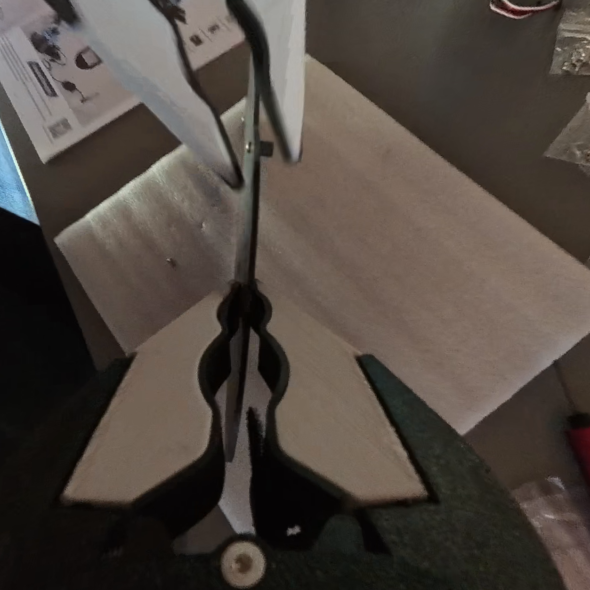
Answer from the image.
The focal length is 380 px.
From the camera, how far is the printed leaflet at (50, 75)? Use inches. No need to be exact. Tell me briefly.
About 15 in.

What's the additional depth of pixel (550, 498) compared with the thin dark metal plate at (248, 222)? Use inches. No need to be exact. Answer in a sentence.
Pixel (550, 498) is farther by 4 in.

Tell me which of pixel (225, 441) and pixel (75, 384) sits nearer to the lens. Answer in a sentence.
Pixel (225, 441) sits closer.

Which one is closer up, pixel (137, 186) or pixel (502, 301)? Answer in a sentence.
Pixel (502, 301) is closest.

